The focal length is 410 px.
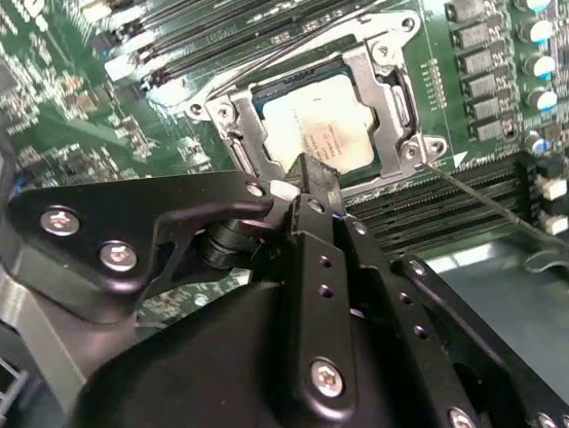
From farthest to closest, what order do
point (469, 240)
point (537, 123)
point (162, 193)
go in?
point (469, 240) → point (537, 123) → point (162, 193)

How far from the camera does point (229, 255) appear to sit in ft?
0.370

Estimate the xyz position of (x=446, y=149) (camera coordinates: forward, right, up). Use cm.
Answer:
(18.8, 7.5, 3.0)

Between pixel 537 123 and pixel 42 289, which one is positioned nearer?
pixel 42 289

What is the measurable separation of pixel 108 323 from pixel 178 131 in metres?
0.130

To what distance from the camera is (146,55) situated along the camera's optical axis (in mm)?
163

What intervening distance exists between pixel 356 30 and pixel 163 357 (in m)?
0.143

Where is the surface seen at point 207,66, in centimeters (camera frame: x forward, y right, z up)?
(17.0, -3.2, 6.3)

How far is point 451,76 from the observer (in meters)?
0.170

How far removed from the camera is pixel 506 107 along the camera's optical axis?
0.176 metres

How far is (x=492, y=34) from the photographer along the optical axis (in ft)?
0.525

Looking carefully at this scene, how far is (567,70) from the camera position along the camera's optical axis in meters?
0.167

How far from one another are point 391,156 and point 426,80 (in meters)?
0.035

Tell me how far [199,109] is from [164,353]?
5.42 inches

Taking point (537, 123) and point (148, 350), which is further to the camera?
point (537, 123)

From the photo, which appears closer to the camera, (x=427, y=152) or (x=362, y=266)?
(x=362, y=266)

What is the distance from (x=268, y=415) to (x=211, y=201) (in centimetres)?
5.3

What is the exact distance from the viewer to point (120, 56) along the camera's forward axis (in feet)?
0.510

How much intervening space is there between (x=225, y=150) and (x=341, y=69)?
0.065m

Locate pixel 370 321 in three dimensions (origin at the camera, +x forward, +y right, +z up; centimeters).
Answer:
(9.7, 2.0, -2.5)

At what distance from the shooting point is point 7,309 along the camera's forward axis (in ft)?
0.240

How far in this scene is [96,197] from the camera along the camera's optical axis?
82 mm

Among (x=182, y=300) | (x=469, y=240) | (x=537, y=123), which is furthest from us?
(x=182, y=300)
